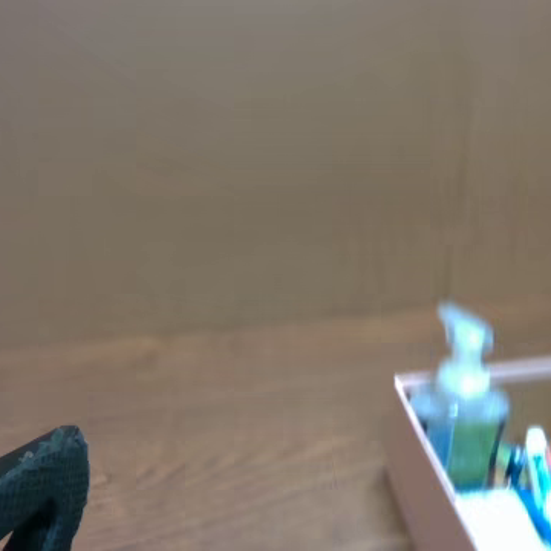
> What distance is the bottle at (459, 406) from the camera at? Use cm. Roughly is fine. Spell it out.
Thirty-nine centimetres
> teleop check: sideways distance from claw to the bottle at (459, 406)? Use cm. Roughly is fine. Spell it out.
Right by ten centimetres
